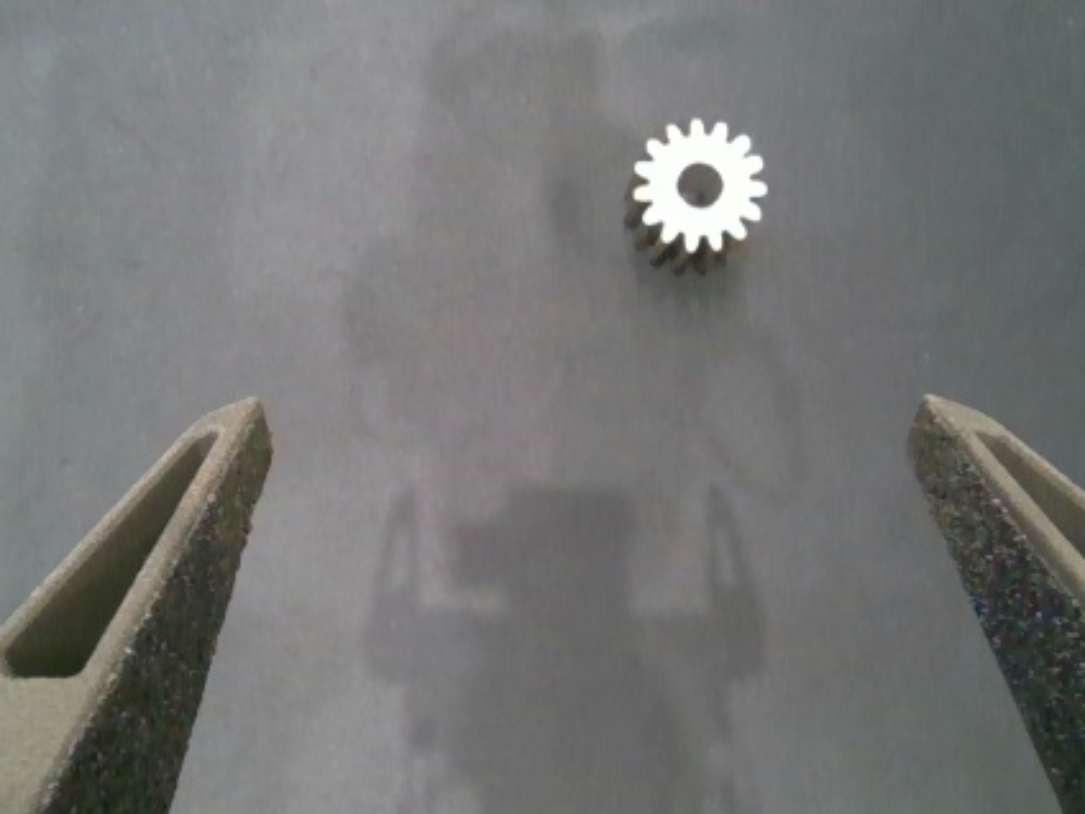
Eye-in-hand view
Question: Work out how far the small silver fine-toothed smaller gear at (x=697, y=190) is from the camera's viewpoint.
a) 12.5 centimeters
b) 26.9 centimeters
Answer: b

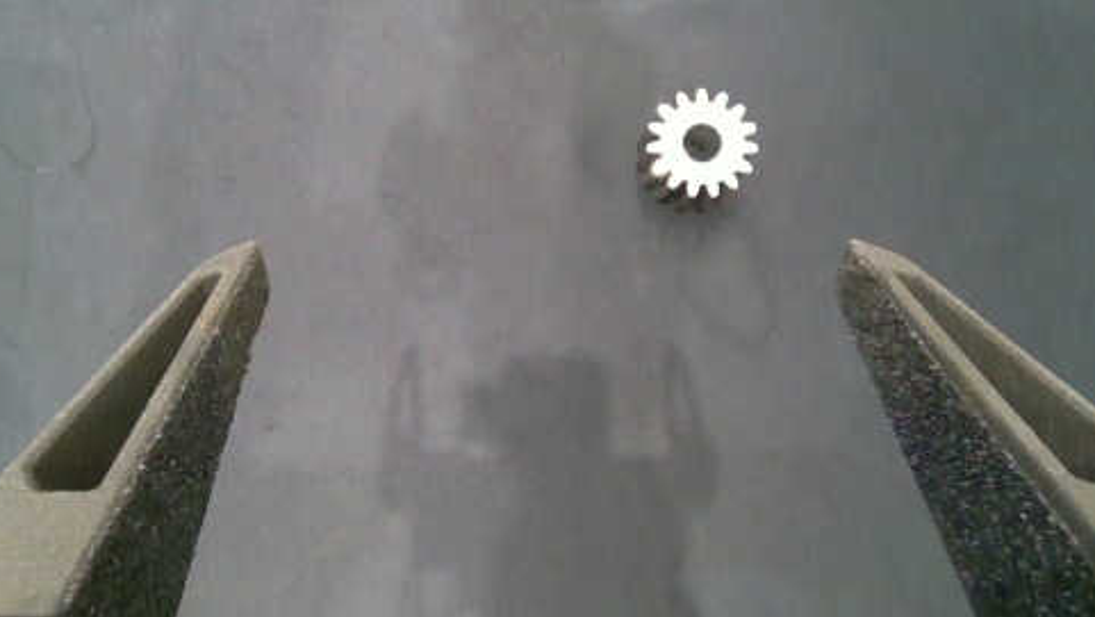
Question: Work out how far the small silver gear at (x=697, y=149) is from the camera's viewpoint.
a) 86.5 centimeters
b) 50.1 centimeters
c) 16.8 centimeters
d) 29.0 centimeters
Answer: d

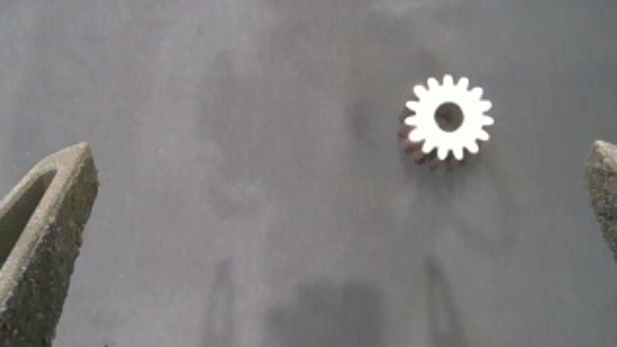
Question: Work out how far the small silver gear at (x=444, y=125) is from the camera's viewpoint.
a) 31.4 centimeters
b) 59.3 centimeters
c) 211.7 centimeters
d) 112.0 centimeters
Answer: a

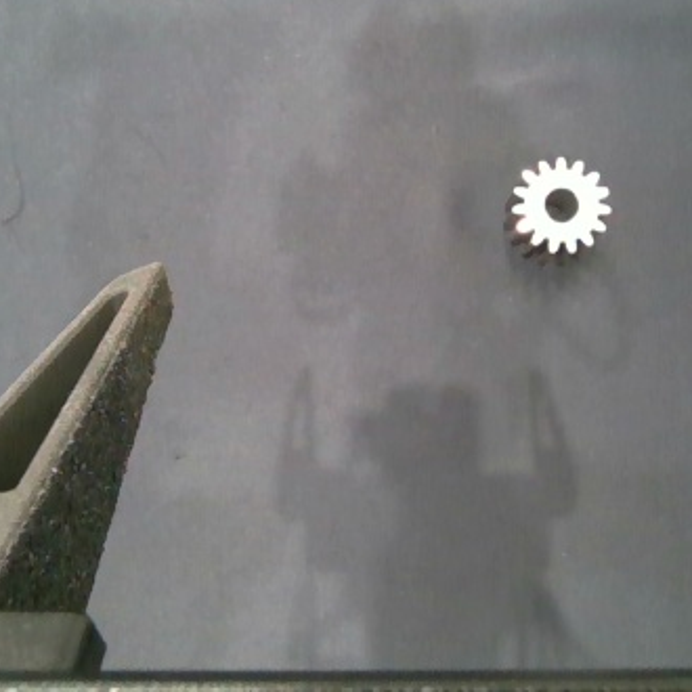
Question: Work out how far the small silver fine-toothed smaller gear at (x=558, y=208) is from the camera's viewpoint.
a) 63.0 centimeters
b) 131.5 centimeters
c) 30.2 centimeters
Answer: c

